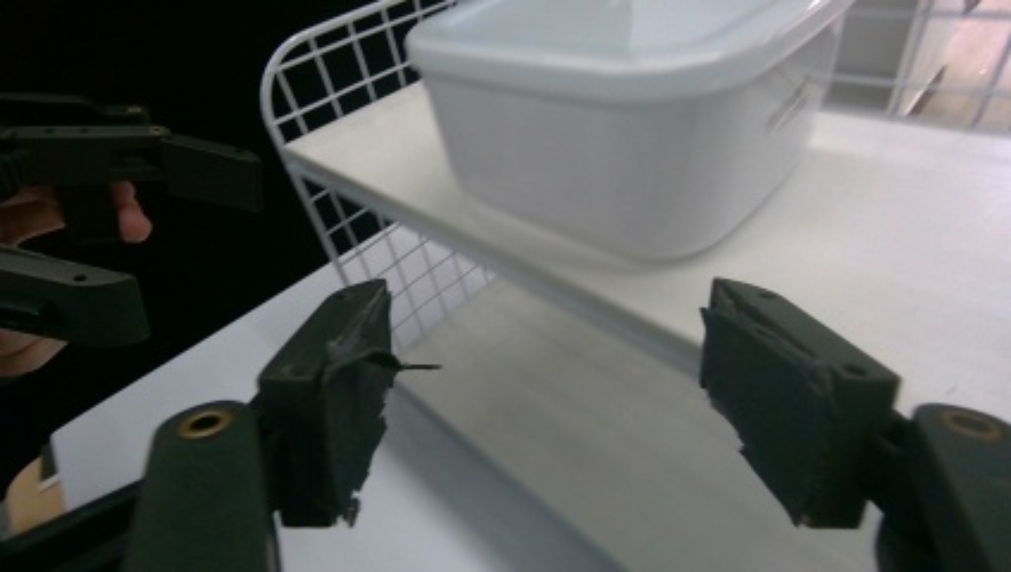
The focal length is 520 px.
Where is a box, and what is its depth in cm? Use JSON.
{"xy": [633, 122], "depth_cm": 12.9}
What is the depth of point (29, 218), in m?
0.213
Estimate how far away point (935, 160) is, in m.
0.181
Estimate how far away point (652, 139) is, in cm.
13.0
